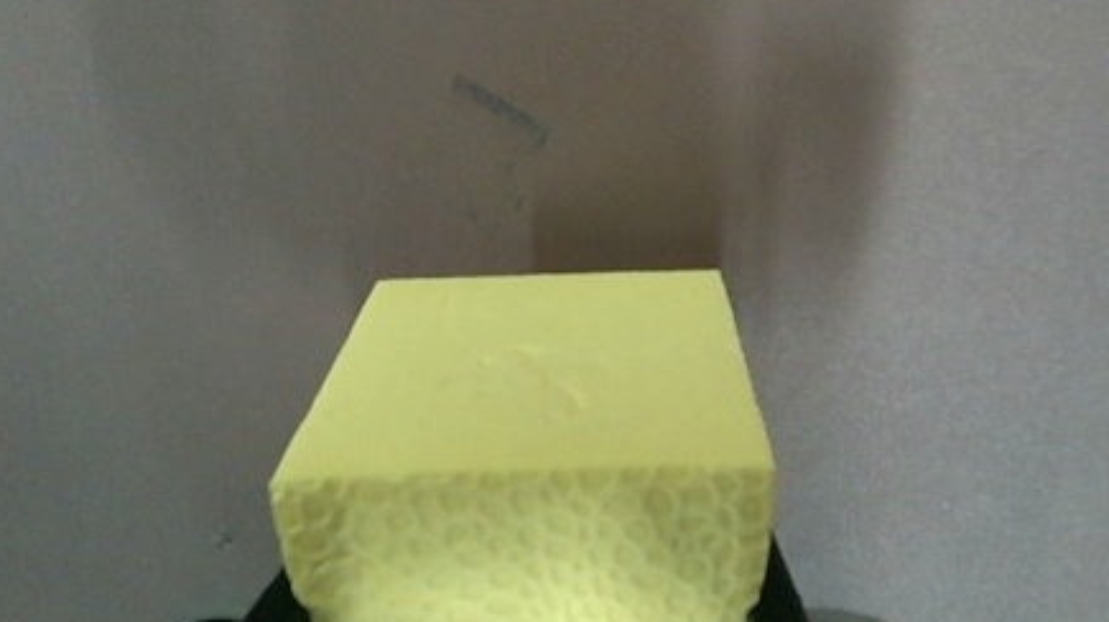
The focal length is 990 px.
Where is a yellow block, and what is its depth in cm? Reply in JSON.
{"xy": [523, 488], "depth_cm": 11.5}
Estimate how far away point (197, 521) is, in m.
0.219
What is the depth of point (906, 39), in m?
0.167
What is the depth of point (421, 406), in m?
0.129
